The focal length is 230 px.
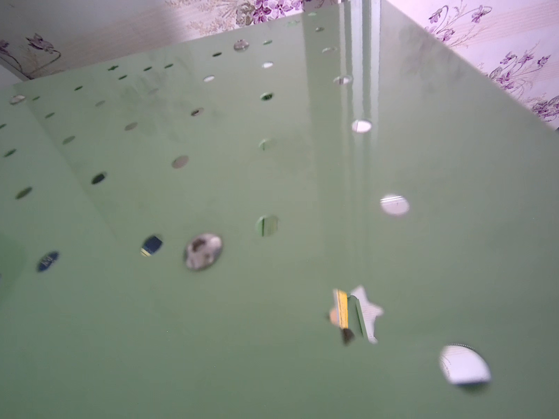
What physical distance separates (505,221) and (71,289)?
98mm

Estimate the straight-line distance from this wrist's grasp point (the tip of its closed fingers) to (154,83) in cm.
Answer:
13.9

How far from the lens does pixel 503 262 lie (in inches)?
1.61

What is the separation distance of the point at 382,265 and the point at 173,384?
4.3 cm

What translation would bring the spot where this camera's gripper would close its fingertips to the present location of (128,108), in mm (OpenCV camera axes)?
(-77, -95, 22)

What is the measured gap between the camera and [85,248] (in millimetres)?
66

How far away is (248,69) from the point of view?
117 millimetres

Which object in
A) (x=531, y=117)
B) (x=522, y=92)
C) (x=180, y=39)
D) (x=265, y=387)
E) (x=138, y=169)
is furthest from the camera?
(x=522, y=92)

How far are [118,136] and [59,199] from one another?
0.032m

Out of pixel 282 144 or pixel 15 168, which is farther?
pixel 15 168

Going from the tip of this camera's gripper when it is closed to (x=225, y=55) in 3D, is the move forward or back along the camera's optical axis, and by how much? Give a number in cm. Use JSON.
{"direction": "forward", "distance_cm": 3.9}

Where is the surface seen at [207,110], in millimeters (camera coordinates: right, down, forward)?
(-30, -39, 99)

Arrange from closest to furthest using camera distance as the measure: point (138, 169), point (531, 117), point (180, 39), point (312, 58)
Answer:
point (531, 117) < point (138, 169) < point (312, 58) < point (180, 39)

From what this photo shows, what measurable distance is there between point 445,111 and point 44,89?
0.231 m

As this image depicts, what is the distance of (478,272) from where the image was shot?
0.041m

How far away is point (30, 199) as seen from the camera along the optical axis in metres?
0.086

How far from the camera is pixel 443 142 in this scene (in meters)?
0.061

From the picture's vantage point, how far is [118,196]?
7.7 cm

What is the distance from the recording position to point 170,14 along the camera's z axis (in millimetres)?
283

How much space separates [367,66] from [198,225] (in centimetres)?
8.8

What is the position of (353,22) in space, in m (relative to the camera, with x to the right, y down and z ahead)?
(0.041, -0.095, 0.125)

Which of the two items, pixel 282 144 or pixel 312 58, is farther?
pixel 312 58

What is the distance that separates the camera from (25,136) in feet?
0.401

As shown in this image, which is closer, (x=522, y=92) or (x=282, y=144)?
(x=282, y=144)

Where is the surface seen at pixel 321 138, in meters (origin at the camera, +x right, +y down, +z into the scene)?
(0.013, -0.021, 0.073)

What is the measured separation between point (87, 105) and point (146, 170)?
84mm

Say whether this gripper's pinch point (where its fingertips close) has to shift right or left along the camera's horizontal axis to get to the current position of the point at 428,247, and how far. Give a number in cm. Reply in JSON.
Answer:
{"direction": "right", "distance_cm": 2.6}
